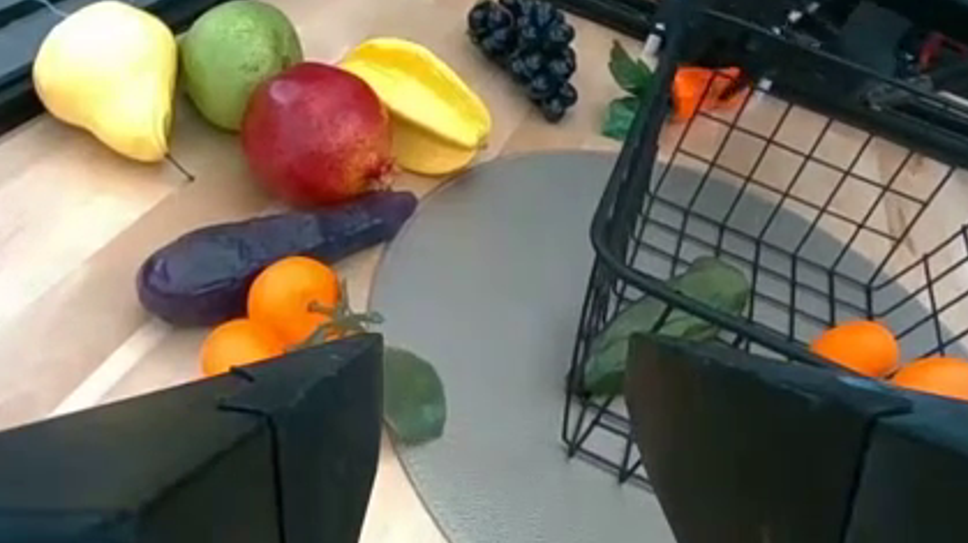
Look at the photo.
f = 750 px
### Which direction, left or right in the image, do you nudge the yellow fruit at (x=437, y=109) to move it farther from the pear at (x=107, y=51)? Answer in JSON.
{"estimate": "right"}

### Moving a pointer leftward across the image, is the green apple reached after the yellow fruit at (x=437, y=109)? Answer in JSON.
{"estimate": "yes"}

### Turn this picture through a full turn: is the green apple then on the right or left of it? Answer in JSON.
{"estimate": "left"}

